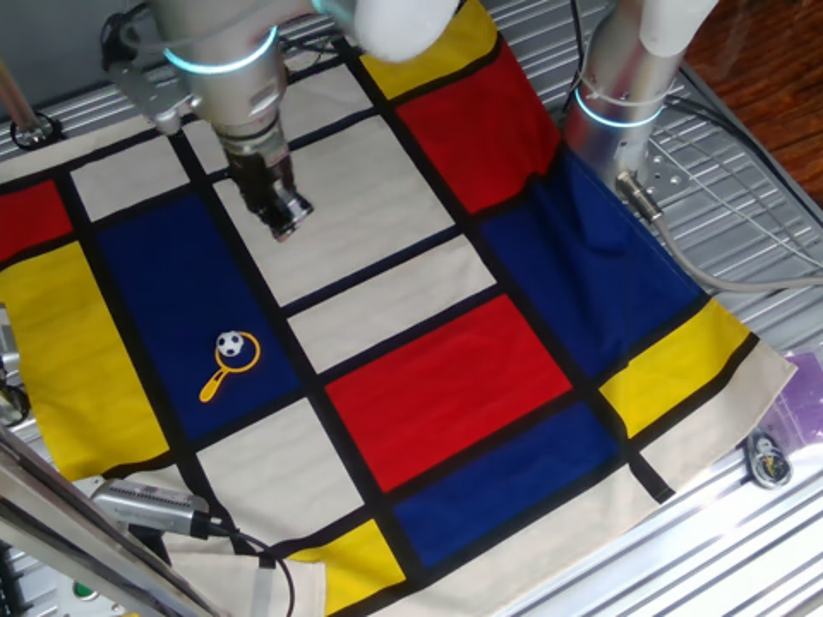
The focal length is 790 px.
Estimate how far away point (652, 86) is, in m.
1.019
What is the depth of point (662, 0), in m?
0.877
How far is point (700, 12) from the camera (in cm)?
92.6
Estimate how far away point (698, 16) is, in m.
0.930
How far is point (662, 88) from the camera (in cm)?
103.4
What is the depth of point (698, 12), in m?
0.923
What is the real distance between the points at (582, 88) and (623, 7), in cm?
15.7
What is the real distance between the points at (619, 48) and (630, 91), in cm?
6.6
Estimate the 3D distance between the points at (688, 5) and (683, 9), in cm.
0.7
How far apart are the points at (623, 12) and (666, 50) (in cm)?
7.3
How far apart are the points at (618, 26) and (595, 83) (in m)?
0.094
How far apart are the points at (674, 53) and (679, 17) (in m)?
0.073
